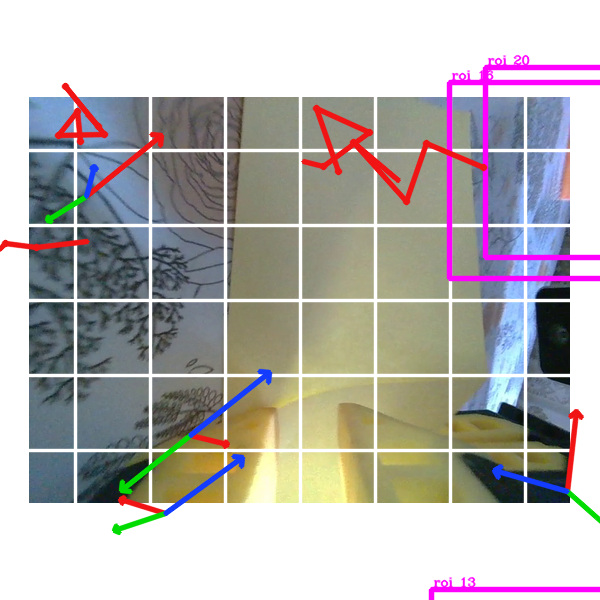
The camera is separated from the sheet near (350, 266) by 108 mm.
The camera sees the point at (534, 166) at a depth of 265 mm.
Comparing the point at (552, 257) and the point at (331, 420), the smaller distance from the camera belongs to the point at (331, 420).
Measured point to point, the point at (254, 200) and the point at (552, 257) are 536 mm apart.
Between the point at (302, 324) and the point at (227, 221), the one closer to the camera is the point at (227, 221).
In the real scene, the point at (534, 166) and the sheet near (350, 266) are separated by 253 mm, point to point.
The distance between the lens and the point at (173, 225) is 65 mm.
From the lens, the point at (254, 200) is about 77 mm away.
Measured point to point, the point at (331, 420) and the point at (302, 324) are 42 mm apart.
